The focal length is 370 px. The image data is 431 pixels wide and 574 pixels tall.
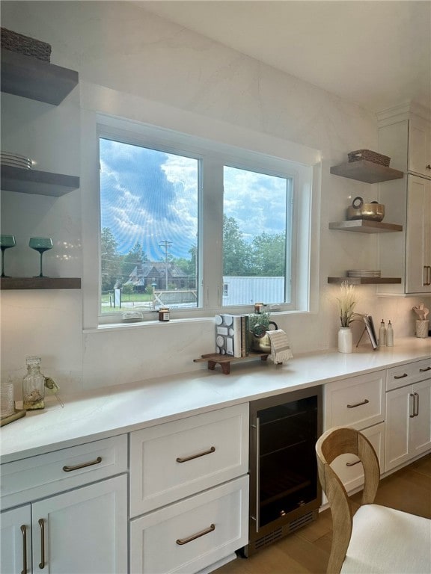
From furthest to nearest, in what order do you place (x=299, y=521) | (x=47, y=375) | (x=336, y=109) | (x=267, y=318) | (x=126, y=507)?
(x=336, y=109)
(x=267, y=318)
(x=299, y=521)
(x=47, y=375)
(x=126, y=507)

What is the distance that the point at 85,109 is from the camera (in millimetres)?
1821

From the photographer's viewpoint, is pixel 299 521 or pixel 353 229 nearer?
pixel 299 521

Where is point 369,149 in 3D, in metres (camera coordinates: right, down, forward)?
(1.28, -1.14, 3.11)

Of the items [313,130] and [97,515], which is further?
[313,130]

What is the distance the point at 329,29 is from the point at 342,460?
8.20 feet

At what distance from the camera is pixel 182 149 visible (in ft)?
7.63

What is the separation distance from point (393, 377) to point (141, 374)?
169 cm

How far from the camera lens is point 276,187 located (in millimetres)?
2857

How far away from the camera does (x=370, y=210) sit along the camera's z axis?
288cm

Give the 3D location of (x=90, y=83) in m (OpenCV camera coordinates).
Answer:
(-0.60, -0.99, 1.81)

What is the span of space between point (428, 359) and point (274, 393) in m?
1.59

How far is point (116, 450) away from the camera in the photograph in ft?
4.61

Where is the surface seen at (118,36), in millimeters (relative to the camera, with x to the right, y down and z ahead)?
(-490, -1269, 1888)

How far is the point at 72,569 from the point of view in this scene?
133 centimetres

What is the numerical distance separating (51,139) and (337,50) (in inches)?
70.4

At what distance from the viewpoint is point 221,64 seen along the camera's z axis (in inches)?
88.9

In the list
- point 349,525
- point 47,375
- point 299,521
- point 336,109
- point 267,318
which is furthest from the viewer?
point 336,109

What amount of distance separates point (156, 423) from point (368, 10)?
7.48 ft

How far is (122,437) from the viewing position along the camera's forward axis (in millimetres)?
1414

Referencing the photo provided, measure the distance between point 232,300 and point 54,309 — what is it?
1217 millimetres

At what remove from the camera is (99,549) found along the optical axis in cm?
138
